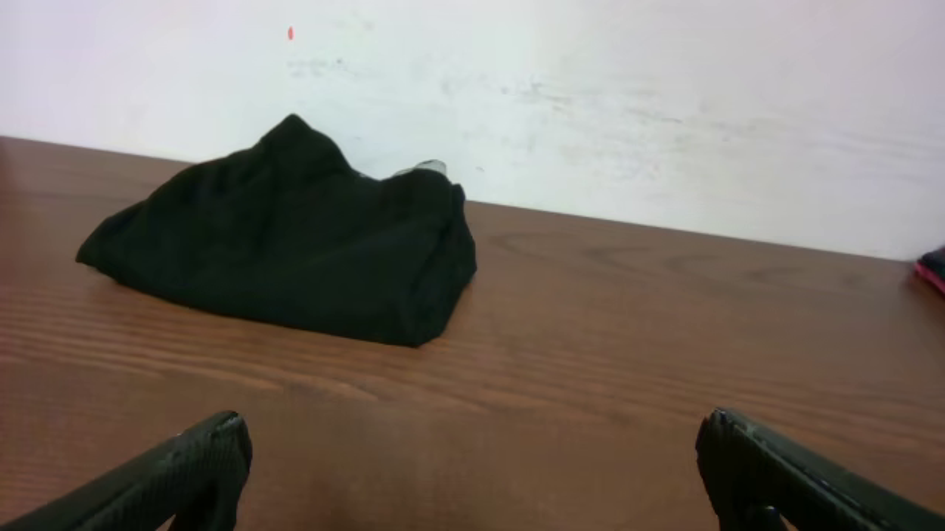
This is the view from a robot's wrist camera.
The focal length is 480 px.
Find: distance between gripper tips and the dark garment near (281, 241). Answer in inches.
14.4
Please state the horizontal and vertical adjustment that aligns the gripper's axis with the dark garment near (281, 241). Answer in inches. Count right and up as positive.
(-6.6, -3.6)
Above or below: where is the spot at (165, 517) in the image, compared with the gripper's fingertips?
below
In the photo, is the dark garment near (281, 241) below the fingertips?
no
